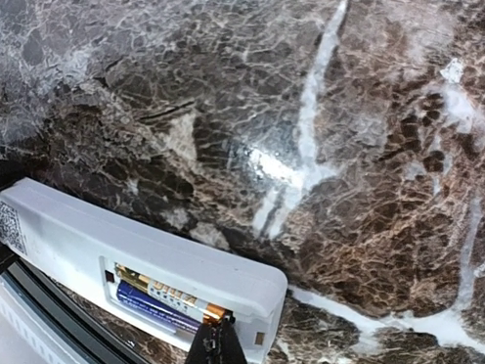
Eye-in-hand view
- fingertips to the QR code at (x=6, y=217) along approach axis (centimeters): 5.0
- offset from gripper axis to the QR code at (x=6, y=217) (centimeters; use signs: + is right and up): -9.9, +0.6
